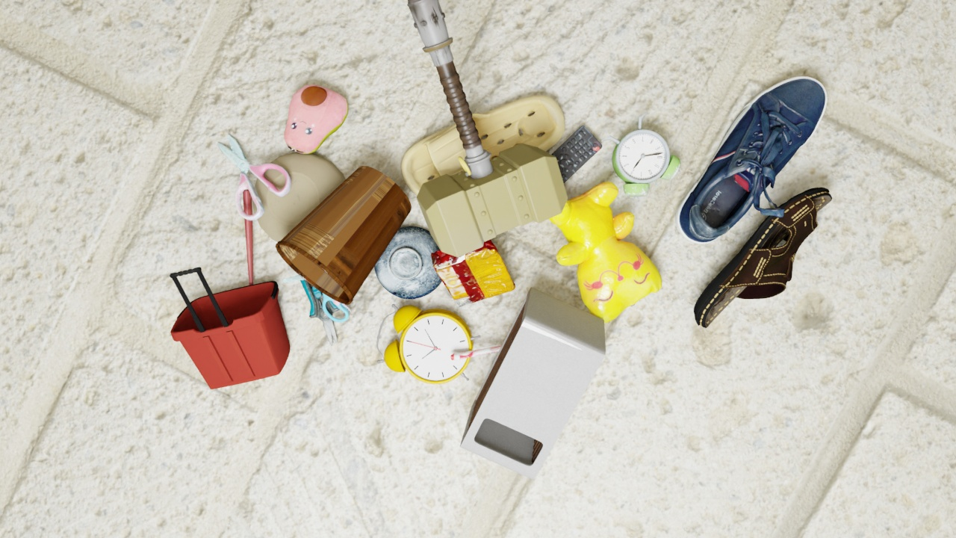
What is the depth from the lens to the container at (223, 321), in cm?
100.3
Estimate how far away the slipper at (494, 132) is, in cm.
102.1
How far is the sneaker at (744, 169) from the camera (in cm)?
98.2
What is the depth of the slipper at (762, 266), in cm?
99.8
